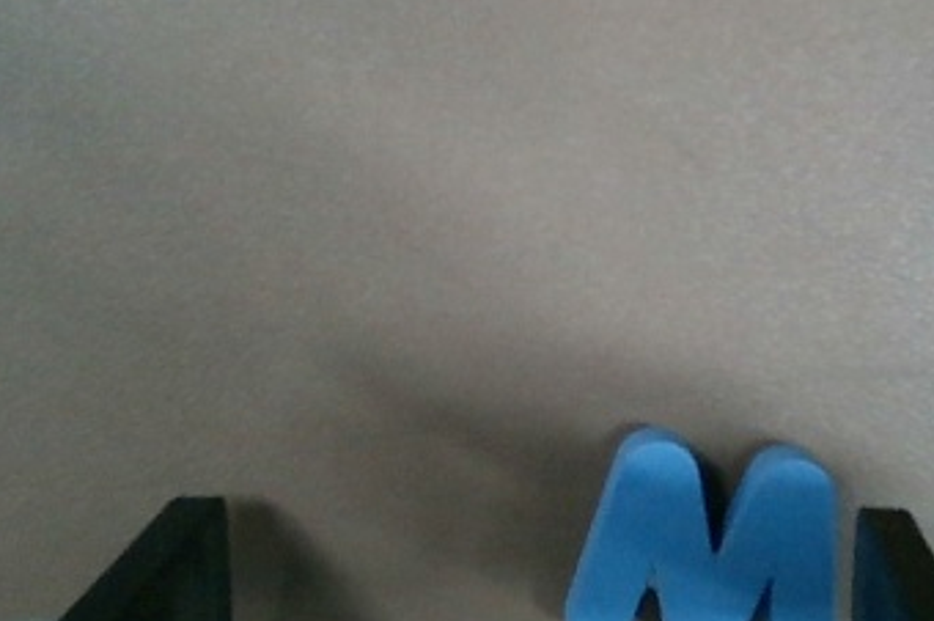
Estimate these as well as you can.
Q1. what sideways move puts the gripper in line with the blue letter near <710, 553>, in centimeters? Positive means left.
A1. -2.4

